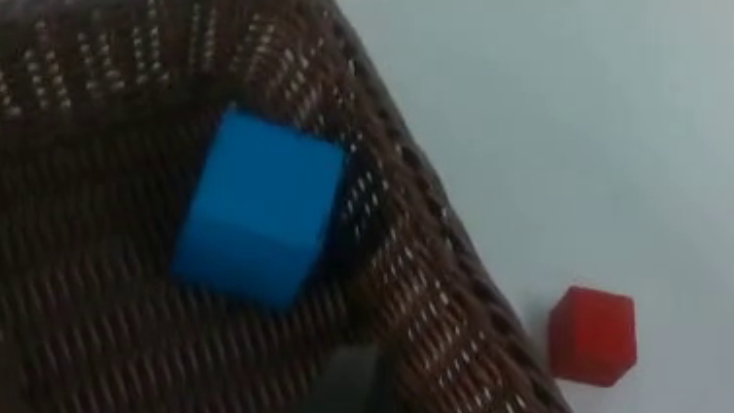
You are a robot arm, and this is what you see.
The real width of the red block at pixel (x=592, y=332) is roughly 38 mm.
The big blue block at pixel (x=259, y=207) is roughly 51 mm across.
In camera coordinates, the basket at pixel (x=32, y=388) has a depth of 435 mm.
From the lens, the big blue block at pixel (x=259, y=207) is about 439 mm away.
